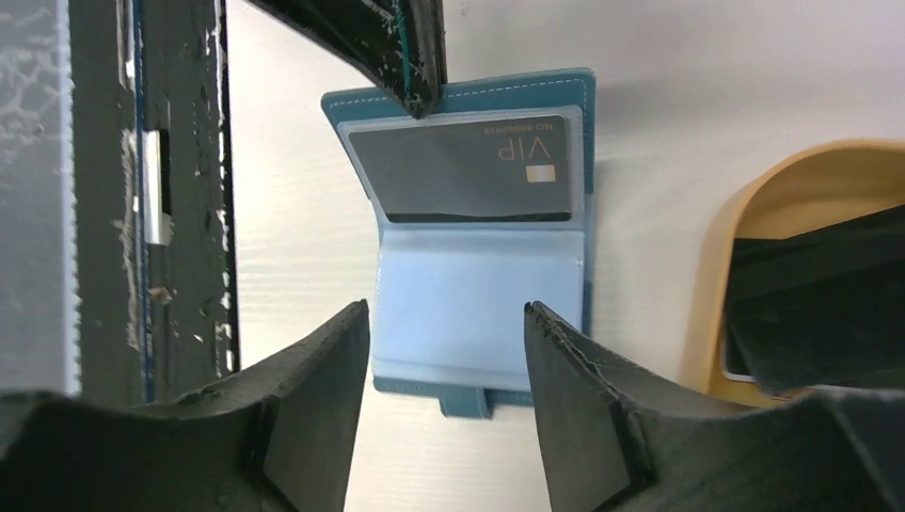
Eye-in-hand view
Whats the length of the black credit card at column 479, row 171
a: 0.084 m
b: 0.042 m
a
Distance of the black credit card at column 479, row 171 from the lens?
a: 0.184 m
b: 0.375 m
a
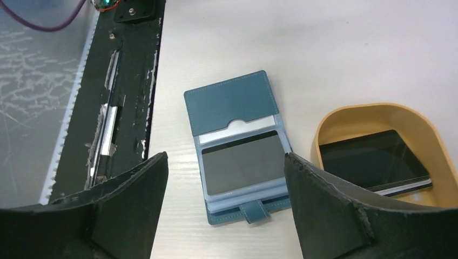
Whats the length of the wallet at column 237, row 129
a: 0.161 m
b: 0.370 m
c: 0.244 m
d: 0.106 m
a
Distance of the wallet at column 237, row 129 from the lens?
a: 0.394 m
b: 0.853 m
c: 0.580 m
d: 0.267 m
d
